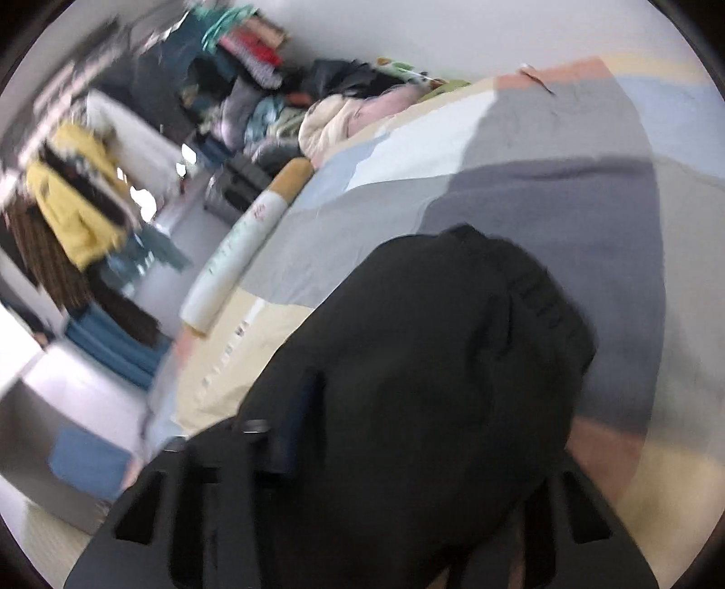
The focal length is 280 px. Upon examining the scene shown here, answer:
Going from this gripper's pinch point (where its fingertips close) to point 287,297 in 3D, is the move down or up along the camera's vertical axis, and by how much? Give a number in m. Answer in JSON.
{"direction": "up", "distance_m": 0.041}

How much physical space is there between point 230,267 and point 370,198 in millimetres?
300

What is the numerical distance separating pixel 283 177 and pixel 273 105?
1.07 m

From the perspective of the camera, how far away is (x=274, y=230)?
0.51 meters

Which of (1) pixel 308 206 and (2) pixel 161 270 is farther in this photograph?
(2) pixel 161 270

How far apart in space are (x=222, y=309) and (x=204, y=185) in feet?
5.21

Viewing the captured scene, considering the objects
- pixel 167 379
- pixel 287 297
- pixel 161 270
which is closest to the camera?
pixel 287 297

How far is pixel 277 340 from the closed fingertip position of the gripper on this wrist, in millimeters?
163

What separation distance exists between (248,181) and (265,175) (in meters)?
0.10

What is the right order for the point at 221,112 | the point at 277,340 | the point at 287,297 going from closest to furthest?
1. the point at 277,340
2. the point at 287,297
3. the point at 221,112

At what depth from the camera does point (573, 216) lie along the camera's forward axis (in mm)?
127

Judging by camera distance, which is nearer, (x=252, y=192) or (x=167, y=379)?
(x=167, y=379)

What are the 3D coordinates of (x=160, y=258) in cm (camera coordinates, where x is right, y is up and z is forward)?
(-102.9, 22.9, 115.8)

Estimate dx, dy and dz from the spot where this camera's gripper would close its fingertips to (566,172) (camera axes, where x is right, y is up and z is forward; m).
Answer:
(0.148, 0.130, 0.014)

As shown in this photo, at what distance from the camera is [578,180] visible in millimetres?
133

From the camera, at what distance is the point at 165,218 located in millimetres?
1471

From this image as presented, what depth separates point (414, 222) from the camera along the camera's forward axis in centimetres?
22.4

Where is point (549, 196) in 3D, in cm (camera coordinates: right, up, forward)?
(12.8, 7.1, 14.5)

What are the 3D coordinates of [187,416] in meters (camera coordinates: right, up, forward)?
(-0.253, -0.168, 0.328)

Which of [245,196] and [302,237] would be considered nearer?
[302,237]

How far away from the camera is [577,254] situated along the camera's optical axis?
0.379 ft

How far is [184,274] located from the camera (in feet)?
5.36

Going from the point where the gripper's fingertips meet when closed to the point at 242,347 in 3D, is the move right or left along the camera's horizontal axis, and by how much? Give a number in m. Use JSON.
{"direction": "left", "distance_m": 0.144}

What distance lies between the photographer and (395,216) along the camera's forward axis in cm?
24.9

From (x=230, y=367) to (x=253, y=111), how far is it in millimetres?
1538

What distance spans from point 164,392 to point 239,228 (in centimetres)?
42.7

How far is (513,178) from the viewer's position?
0.579 ft
